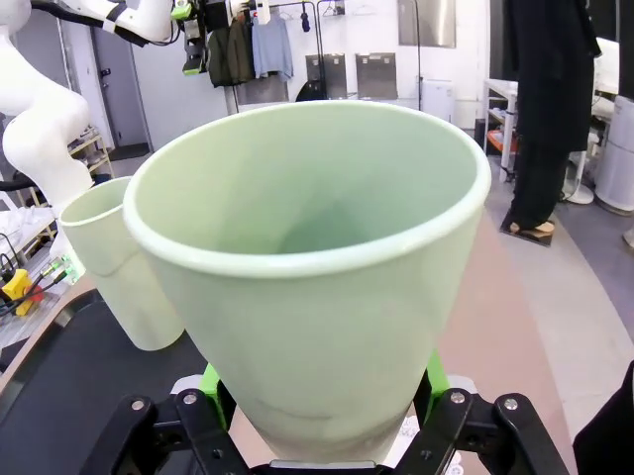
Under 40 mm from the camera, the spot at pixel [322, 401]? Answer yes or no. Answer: No.
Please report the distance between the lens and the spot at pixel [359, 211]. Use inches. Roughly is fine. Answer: It's roughly 5 in from the lens.
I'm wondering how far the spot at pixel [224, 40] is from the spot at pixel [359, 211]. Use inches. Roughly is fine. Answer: Just about 148 in.
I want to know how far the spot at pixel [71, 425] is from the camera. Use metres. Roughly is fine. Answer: Roughly 0.25 m from the viewpoint.
